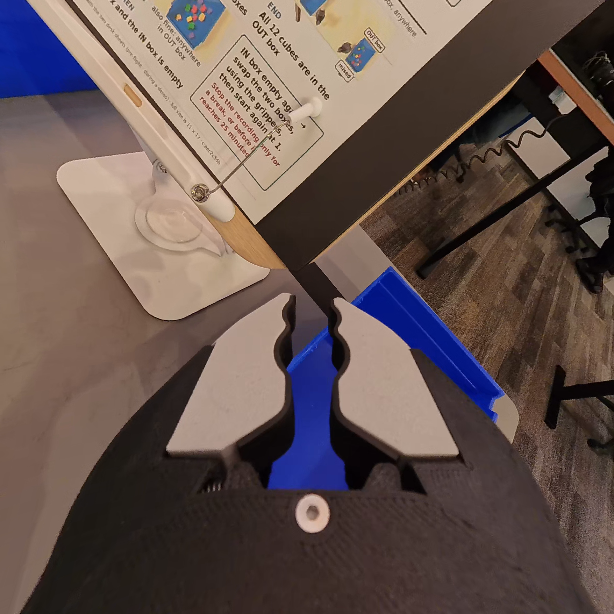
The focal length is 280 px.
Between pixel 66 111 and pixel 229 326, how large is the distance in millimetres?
340

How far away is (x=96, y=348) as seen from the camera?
27.6 centimetres

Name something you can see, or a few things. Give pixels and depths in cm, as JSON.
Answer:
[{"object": "white stand", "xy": [129, 235], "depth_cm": 33.2}, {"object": "instruction sheet", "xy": [267, 71], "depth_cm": 18.7}, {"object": "grey table", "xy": [49, 308], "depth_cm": 27.4}]

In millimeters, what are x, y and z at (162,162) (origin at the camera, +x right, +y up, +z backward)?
(-91, 91, -184)

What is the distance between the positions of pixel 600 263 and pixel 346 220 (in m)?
3.965

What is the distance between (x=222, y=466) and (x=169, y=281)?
307mm

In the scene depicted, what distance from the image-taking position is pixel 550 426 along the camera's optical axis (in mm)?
1768

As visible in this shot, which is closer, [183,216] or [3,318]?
[3,318]

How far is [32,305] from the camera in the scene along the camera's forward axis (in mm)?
270

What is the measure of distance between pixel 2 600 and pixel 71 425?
0.113 meters

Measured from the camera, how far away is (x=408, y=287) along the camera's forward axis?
34.7 centimetres

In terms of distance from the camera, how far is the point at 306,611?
0.126ft

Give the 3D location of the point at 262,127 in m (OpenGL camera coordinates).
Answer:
(-0.029, 0.118, -0.191)

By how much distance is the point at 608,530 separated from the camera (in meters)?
1.617

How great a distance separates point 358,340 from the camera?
0.098 m

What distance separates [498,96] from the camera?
0.544 ft

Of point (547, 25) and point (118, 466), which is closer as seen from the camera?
point (118, 466)

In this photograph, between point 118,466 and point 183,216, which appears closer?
point 118,466
